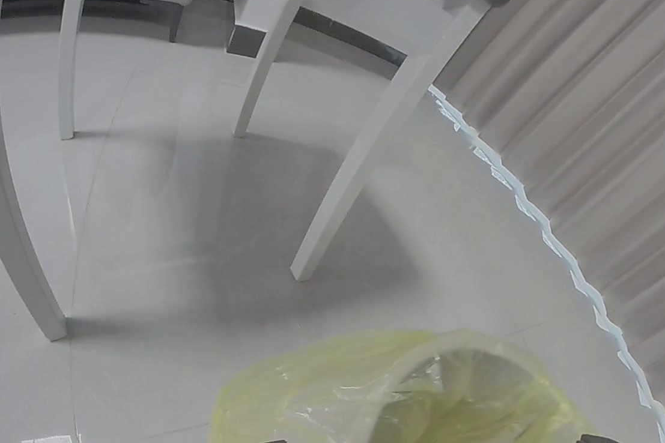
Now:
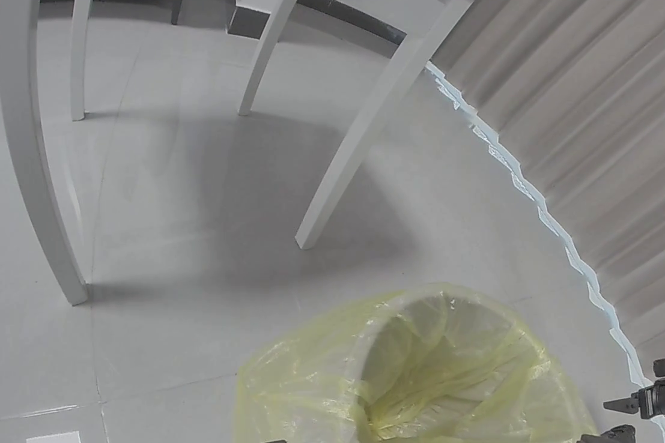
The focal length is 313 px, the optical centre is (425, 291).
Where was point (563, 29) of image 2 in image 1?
[564, 49]
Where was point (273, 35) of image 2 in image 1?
[270, 52]
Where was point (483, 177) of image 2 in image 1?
[486, 200]
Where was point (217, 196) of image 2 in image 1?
[209, 223]
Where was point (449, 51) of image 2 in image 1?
[451, 72]
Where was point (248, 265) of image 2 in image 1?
[241, 298]
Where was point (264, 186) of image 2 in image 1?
[259, 212]
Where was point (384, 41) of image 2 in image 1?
[385, 62]
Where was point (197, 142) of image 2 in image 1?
[190, 164]
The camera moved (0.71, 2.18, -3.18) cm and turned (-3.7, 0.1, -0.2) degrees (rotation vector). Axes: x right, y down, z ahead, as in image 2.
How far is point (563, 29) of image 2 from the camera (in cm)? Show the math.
Match in image 1: (564, 49)
Lens distortion: too large to triangulate
Depth ≈ 114.0 cm
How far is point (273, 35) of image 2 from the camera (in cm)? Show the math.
Match in image 1: (270, 52)
Lens distortion: too large to triangulate
Depth ≈ 44.2 cm
